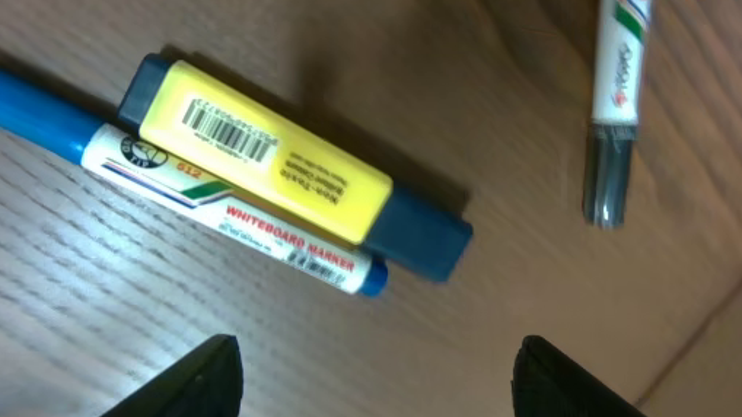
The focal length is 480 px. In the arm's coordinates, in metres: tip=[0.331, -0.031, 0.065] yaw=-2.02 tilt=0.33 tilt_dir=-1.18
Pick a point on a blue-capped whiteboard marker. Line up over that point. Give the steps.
Blue-capped whiteboard marker: at (268, 231)
Where the gripper would land: (328, 257)
Error right in the picture: about -0.019 m
Error up in the picture: about 0.010 m
Picture right, in the arm's axes = (cos(yaw), sin(yaw)) = (cos(-2.02), sin(-2.02)) = (-0.434, -0.901)
Picture up, in the arm's axes = (-sin(yaw), cos(yaw)) = (0.901, -0.434)
Move = error right * picture right + error up * picture up = -0.019 * (-0.434, -0.901) + 0.010 * (0.901, -0.434) = (0.017, 0.013) m
Goal = tip + move = (0.331, -0.031) + (0.017, 0.013) = (0.348, -0.018) m
Distance to move = sqrt(0.017^2 + 0.013^2) = 0.021 m
Lined up before moving (within 0.02 m)? 0.021 >= 0.02, so no
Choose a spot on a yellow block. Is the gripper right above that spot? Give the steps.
Yellow block: at (268, 162)
Where the gripper would land: (328, 257)
Error right in the picture: about -0.018 m
Error up in the picture: about 0.031 m
Picture right, in the arm's axes = (cos(yaw), sin(yaw)) = (cos(-2.02), sin(-2.02)) = (-0.434, -0.901)
Picture up, in the arm's axes = (-sin(yaw), cos(yaw)) = (0.901, -0.434)
Move = error right * picture right + error up * picture up = -0.018 * (-0.434, -0.901) + 0.031 * (0.901, -0.434) = (0.036, 0.003) m
Goal = tip + move = (0.331, -0.031) + (0.036, 0.003) = (0.367, -0.028) m
Distance to move = sqrt(0.036^2 + 0.003^2) = 0.036 m
Lined up (within 0.02 m)? 0.036 >= 0.02, so no
